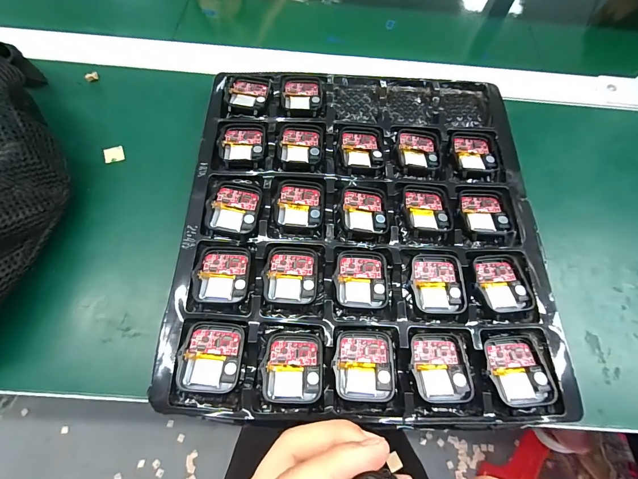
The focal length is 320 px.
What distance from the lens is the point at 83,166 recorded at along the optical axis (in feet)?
0.910

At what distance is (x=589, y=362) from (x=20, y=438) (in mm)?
1140

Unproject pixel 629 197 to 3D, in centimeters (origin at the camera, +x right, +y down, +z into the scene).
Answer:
(28.5, -3.9, 29.4)

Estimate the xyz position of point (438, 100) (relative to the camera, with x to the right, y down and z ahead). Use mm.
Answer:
(112, -131, 301)

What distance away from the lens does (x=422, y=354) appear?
212 millimetres

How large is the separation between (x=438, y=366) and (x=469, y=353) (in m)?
0.027

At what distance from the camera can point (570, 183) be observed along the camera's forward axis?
29.2 cm

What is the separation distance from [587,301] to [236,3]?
4.359 feet

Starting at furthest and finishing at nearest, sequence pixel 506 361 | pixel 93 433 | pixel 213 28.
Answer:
pixel 213 28
pixel 93 433
pixel 506 361

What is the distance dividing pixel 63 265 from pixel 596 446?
127.6 cm

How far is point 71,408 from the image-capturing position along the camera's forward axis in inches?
31.38

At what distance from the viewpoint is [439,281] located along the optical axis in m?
0.230

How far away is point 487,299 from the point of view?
22.4 centimetres

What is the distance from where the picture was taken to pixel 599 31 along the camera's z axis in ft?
3.189

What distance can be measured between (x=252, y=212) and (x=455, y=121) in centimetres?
20.1

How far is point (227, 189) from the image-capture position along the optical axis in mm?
250

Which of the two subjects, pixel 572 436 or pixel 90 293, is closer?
pixel 90 293

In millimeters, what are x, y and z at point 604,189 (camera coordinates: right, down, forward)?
(262, -46, 294)

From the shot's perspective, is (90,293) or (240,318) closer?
(240,318)

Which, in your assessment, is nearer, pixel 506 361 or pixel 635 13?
pixel 506 361

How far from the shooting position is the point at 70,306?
0.774 ft

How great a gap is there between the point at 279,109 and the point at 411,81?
5.20 inches

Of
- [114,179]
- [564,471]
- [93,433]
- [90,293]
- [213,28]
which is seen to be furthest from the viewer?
[213,28]
